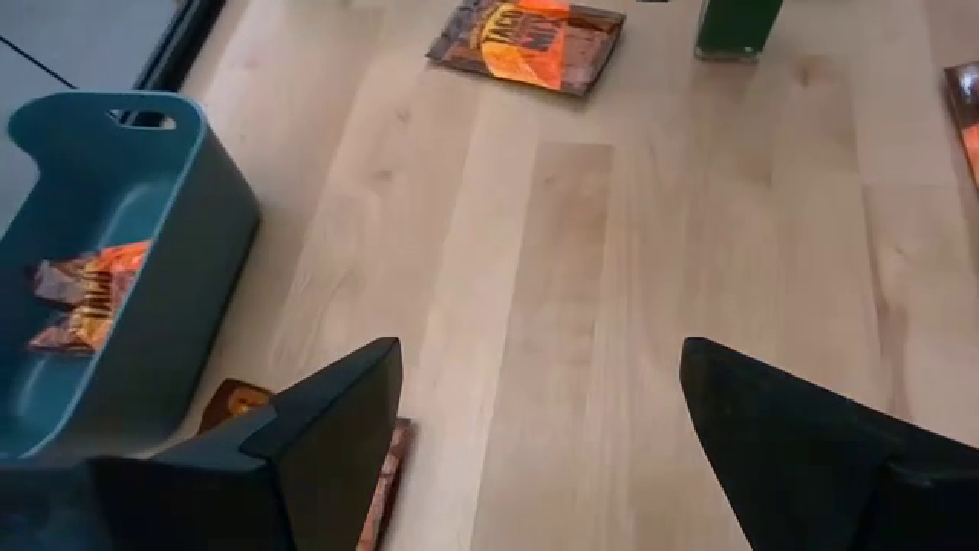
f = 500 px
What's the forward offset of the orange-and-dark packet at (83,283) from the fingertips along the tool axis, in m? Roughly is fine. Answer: 0.19 meters
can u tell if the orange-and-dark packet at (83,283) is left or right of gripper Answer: left
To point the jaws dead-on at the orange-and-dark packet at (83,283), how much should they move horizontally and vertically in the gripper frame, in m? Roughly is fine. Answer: left: 0.27 meters; down: 0.05 meters
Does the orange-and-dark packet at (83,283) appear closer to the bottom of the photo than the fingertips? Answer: no
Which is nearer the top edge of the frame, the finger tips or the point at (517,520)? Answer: the finger tips
